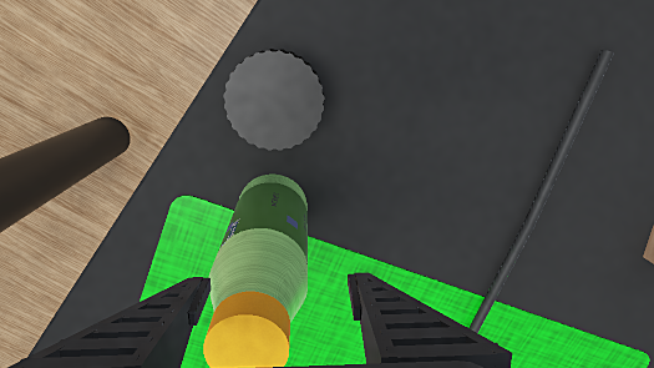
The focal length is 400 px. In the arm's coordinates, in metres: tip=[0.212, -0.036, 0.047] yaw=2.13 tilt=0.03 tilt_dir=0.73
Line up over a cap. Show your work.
Cap: at (274, 99)
Spot straight below the gripper: (292, 158)
Error right in the image ≈ -0.007 m
Error up in the image ≈ 0.041 m
Image right, in the arm's axes = (cos(yaw), sin(yaw)) = (cos(2.13), sin(2.13)) = (-0.531, 0.848)
Image up, in the arm's axes = (-sin(yaw), cos(yaw)) = (-0.848, -0.531)
Move = error right * image right + error up * image up = -0.007 * (-0.531, 0.848) + 0.041 * (-0.848, -0.531) = (-0.031, -0.028) m
Target = tip + move = (0.212, -0.036) + (-0.031, -0.028) = (0.181, -0.064) m
Length of the move = sqrt((-0.031)^2 + (-0.028)^2) = 0.042 m
Lined up already (within 0.02 m)? 0.042 >= 0.02, so no
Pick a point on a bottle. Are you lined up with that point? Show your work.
Bottle: at (259, 276)
Spot straight below the gripper: (292, 158)
Error right in the image ≈ -0.010 m
Error up in the image ≈ -0.016 m
Image right, in the arm's axes = (cos(yaw), sin(yaw)) = (cos(2.13), sin(2.13)) = (-0.531, 0.848)
Image up, in the arm's axes = (-sin(yaw), cos(yaw)) = (-0.848, -0.531)
Move = error right * image right + error up * image up = -0.010 * (-0.531, 0.848) + (-0.016) * (-0.848, -0.531) = (0.019, 0.000) m
Target = tip + move = (0.212, -0.036) + (0.019, 0.000) = (0.231, -0.036) m
Length of the move = sqrt(0.019^2 + 0.000^2) = 0.019 m
Lined up (within 0.02 m)? 0.019 < 0.02, so yes
